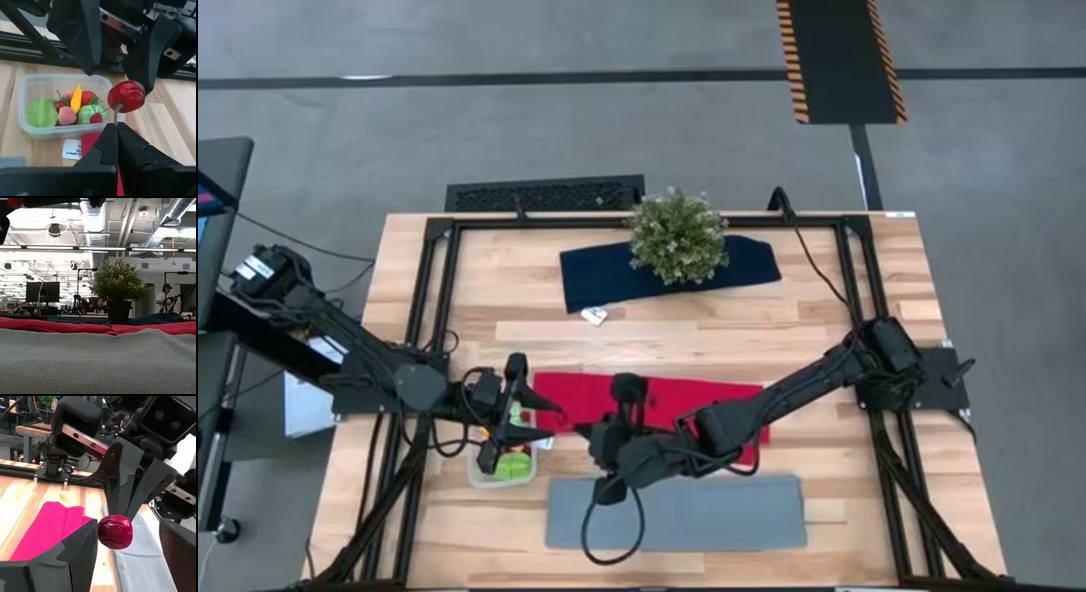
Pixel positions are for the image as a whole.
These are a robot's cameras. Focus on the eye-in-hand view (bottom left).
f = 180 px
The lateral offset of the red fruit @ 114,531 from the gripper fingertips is 0.8 cm left.
